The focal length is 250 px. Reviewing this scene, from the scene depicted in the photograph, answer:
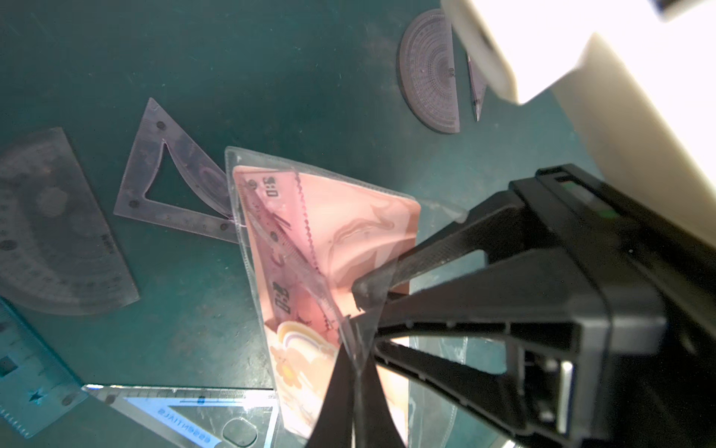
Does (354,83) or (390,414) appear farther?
(354,83)

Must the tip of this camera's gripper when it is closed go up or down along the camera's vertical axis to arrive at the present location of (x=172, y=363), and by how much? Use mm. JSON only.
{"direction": "down", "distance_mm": 33}

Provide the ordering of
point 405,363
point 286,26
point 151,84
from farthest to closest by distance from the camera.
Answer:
point 286,26
point 151,84
point 405,363

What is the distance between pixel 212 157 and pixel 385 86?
13.7 cm

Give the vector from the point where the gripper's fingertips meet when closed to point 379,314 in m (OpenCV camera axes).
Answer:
(0.010, -0.014, 0.006)

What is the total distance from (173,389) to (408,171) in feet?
0.703

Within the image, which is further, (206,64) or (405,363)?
(206,64)

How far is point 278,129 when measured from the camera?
0.566 feet

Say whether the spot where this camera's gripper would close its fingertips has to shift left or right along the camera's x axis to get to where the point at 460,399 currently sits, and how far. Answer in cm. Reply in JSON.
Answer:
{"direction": "right", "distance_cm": 4.3}

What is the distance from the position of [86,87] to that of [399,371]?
213mm

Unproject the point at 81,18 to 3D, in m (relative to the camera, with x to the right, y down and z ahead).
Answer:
(-0.149, -0.101, 0.136)

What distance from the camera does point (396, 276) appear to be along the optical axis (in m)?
0.121

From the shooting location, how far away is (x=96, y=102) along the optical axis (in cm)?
13.9

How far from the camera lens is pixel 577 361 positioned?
70 mm

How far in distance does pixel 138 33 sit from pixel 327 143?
0.402 feet

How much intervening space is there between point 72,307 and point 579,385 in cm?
22.9

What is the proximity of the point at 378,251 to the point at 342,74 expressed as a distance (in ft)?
0.445

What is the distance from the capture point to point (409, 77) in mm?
207

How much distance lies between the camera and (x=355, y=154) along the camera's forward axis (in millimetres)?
192

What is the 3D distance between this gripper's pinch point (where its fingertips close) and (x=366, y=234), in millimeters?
48

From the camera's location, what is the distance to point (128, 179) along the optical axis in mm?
145

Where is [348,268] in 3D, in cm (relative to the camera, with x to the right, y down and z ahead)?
(-0.3, 2.2, 11.6)

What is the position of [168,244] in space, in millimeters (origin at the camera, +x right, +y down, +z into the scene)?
(-113, 15, 152)

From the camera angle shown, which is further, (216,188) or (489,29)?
(216,188)

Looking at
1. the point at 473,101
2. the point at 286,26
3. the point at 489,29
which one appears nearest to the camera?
the point at 489,29

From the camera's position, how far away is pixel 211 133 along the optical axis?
15.9cm

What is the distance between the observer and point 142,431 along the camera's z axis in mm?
150
